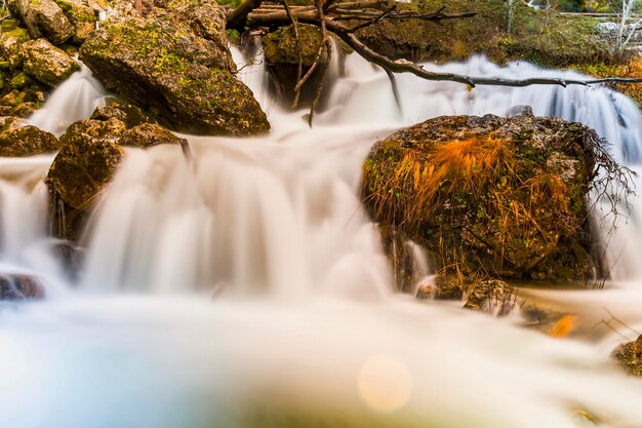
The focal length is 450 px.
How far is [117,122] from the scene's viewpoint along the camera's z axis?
454 centimetres

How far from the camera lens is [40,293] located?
10.7 ft

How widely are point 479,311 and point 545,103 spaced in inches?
218

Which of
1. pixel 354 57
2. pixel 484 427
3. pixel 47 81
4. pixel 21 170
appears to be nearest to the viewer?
pixel 484 427

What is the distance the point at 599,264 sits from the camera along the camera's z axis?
12.7ft

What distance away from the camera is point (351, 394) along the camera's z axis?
2250mm

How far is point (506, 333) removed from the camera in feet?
9.56

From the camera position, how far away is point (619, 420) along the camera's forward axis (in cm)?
207

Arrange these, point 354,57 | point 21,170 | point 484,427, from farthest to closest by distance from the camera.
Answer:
point 354,57 > point 21,170 > point 484,427

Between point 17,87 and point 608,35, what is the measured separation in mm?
11695

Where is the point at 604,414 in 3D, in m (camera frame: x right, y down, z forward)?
(1.33, 0.93, 2.12)

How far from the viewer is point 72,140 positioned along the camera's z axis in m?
3.84

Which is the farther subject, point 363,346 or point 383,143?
point 383,143

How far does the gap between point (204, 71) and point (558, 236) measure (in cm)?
409

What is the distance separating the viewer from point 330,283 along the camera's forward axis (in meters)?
3.63

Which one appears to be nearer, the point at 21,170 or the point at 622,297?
the point at 622,297

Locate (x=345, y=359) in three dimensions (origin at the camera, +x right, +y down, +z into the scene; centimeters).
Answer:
(14, 85, 263)

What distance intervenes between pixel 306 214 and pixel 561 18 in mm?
10279

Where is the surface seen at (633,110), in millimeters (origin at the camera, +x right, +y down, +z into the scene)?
(4884, -1620, 7078)

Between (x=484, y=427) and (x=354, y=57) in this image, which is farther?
(x=354, y=57)

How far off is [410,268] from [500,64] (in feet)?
23.6

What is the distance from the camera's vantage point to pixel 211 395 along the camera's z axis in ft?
7.36

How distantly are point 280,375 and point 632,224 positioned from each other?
368 centimetres
